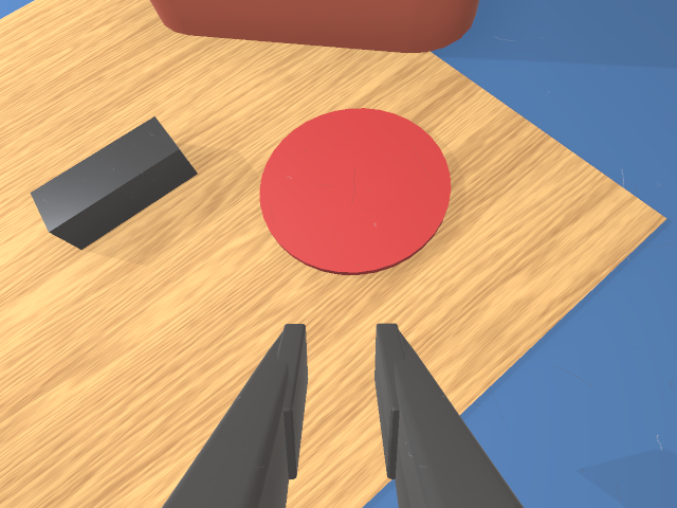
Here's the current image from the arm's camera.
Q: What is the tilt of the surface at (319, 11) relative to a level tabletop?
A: 90°
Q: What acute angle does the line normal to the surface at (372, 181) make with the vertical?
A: 0°
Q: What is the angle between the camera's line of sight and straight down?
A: 23°
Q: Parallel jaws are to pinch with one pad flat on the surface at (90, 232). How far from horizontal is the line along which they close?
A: 0°
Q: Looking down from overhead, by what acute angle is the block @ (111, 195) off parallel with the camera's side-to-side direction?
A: 37°
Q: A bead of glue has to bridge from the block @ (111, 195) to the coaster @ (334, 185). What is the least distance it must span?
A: 3.9 cm
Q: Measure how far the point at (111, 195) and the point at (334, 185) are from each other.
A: 11.2 cm
